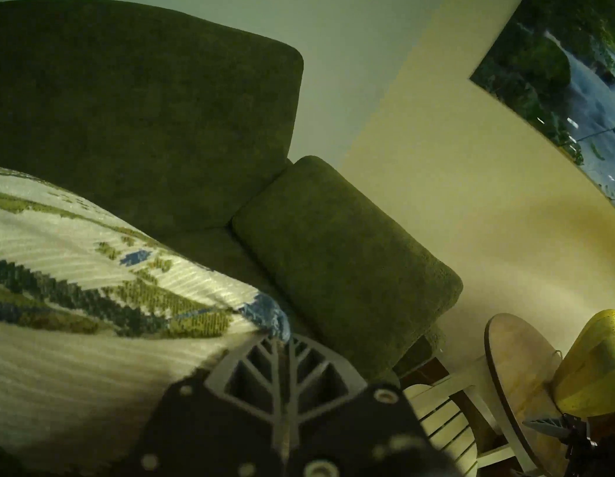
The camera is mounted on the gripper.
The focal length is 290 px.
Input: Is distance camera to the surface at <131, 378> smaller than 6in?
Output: yes
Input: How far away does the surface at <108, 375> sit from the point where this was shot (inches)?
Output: about 2.9in
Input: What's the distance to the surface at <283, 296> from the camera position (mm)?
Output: about 623mm
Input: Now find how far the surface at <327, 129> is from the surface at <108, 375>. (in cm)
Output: about 151.9cm
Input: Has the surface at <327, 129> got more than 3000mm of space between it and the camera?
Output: no
